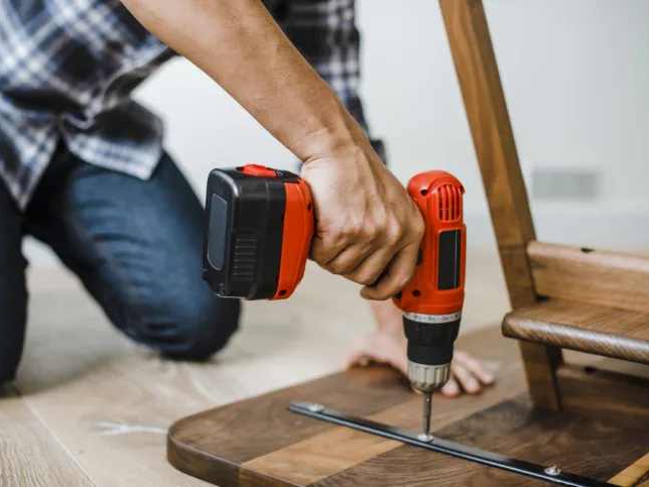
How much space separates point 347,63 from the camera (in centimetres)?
136

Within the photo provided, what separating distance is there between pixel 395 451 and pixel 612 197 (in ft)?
6.68

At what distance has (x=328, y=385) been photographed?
4.11 ft

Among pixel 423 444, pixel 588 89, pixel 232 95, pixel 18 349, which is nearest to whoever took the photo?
pixel 232 95

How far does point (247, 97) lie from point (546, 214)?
6.89ft

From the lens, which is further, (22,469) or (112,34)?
(112,34)

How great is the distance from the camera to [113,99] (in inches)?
54.9

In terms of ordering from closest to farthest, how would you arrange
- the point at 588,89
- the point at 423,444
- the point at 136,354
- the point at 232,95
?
the point at 232,95 < the point at 423,444 < the point at 136,354 < the point at 588,89

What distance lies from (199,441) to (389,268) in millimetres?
325

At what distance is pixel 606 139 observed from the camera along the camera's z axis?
8.93ft

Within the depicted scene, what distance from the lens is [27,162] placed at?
1.35 meters

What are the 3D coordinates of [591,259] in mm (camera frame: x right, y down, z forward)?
(321, 19, 979)

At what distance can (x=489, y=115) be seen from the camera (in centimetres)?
100

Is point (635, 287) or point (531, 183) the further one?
point (531, 183)

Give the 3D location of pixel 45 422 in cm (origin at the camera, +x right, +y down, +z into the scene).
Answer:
(-40, 26, 116)

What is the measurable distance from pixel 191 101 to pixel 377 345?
1.19 m

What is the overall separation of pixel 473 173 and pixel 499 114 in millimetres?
1643

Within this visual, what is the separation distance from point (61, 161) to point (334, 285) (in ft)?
3.01

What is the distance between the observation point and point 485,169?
103cm

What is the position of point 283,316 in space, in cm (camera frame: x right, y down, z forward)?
(-9, 17, 185)

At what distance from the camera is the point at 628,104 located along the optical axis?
2.70 m

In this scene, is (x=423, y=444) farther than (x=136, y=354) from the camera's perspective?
No

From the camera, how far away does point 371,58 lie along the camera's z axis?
2466 mm
